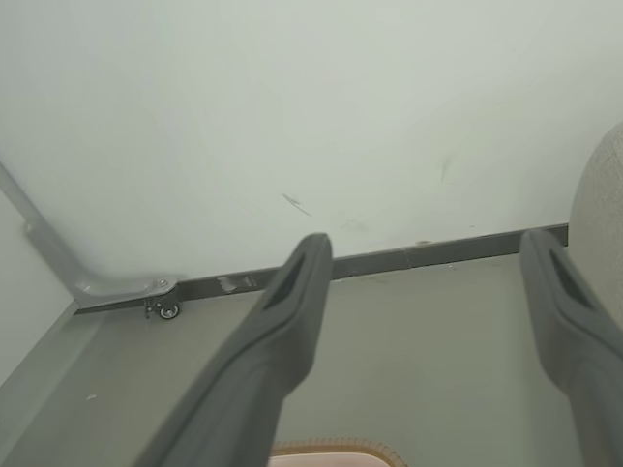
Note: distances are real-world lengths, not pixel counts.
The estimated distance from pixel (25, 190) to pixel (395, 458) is 882 mm.
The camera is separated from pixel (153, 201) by 942 mm.
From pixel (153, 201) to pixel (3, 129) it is 267 mm.
